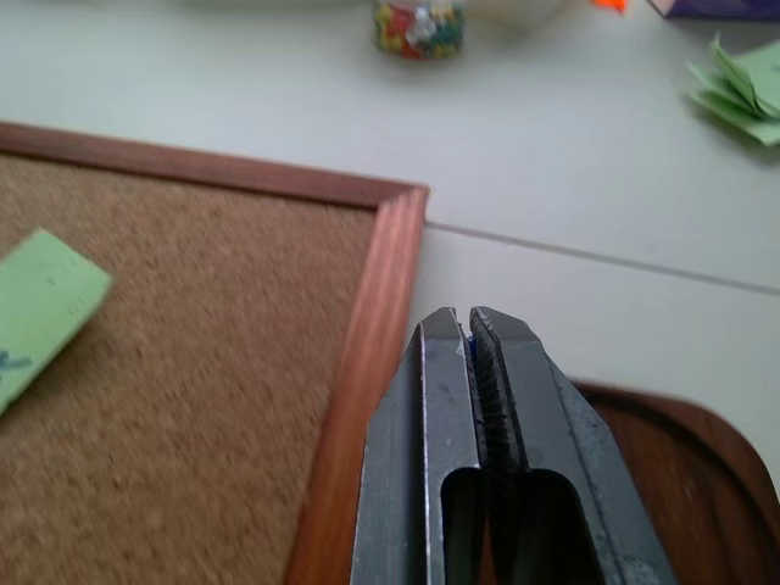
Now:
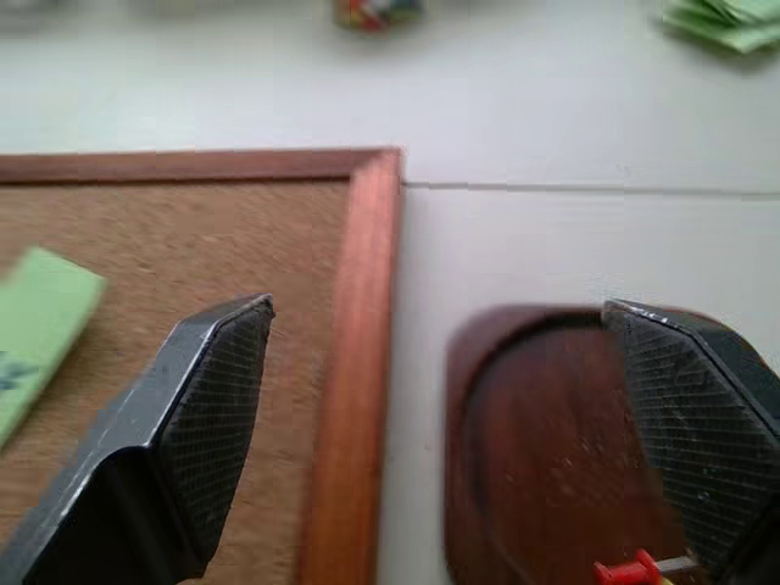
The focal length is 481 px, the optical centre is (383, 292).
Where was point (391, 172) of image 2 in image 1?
[418, 211]
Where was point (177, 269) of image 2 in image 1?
[186, 276]
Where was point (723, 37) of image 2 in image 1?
[750, 127]
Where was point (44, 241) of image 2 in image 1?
[49, 223]
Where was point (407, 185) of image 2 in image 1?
[428, 225]
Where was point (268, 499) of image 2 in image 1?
[252, 541]
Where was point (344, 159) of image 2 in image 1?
[373, 189]
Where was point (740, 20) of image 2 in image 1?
[768, 114]
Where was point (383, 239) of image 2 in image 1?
[401, 279]
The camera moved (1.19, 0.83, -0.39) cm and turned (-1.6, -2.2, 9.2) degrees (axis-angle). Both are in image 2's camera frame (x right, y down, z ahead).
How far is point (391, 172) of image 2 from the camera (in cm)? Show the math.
In image 1: (418, 211)
Lens distortion: small
Corrected for the turn = (418, 211) rotated by (1.6, 2.2, -9.2) degrees = (422, 191)
Disparity in x = 422 - 391 = 31 px
Pixels from centre = 422 - 383 = 39 px
Depth = (focal length × move right - pixels from centre × move ahead) / disparity = (481 × 1.19 - 39 × (-0.39)) / 31 = (572.39 - (-15.21)) / 31 = 587.6 / 31 = 19.0 cm
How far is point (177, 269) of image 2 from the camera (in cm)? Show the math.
In image 1: (186, 276)
Lens distortion: small
Corrected for the turn = (186, 276) rotated by (1.6, 2.2, -9.2) degrees = (206, 293)
Disparity in x = 206 - 177 = 29 px
Pixels from centre = 206 - 383 = -177 px
Depth = (focal length × move right - pixels from centre × move ahead) / disparity = (481 × 1.19 - (-177) × (-0.39)) / 29 = (572.39 - 69.03) / 29 = 503.36 / 29 = 17.4 cm
